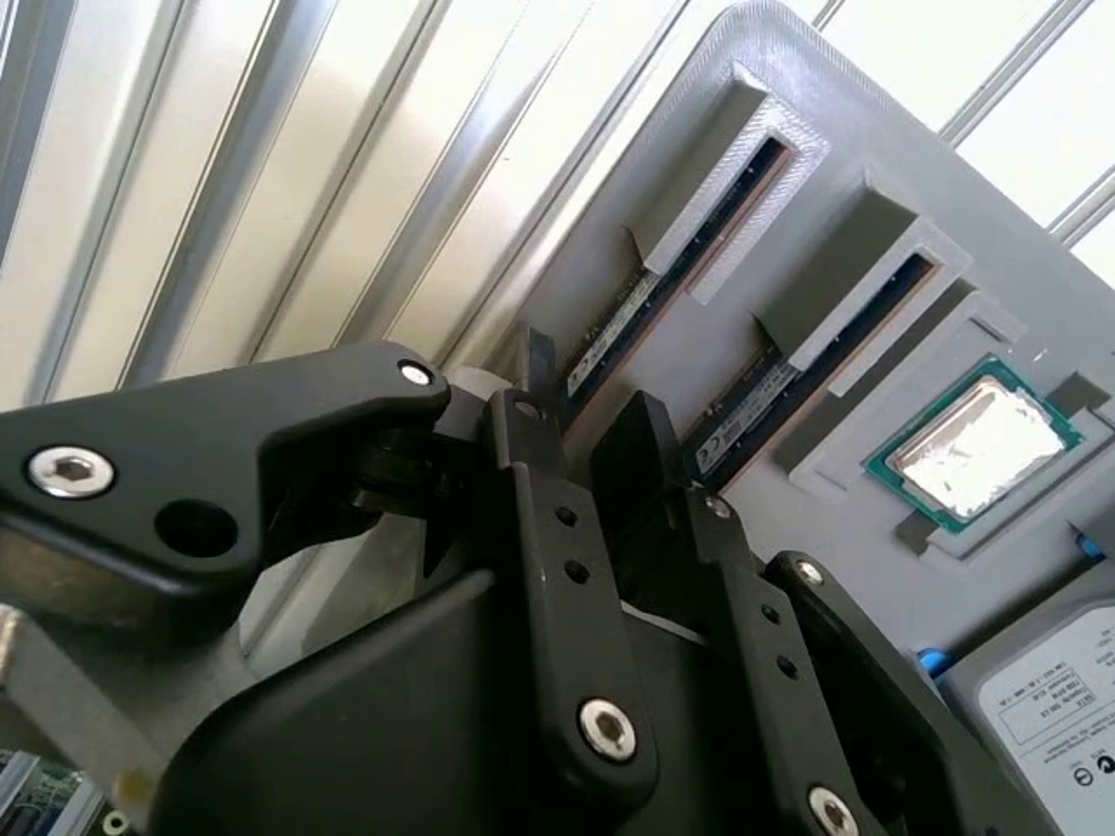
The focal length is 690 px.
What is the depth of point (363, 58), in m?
0.14
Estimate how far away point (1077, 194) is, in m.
0.15
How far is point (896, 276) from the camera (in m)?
0.13
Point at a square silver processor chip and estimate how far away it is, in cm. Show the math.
Position in the image: (993, 436)
Opposite edges: (922, 497), (1036, 402)
Size in pixels = √((1036 − 922)² + (497 − 402)²) = 148 px
True size ≈ 3.2 cm
Distance from the camera = focal length × true size / size in pixels = 690 × 3.2 / 148 = 14.9 cm
